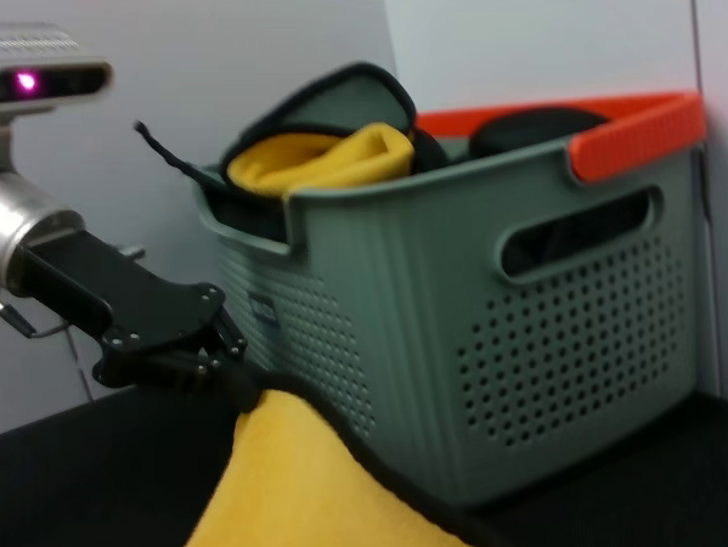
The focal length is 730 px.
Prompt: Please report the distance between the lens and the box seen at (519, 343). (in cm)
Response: 39.3

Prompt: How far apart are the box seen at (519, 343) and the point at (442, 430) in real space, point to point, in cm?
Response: 6.2

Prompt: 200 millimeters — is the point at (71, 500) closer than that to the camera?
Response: no

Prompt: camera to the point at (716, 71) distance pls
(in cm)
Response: 43.0

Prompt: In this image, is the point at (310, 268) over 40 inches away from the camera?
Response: no

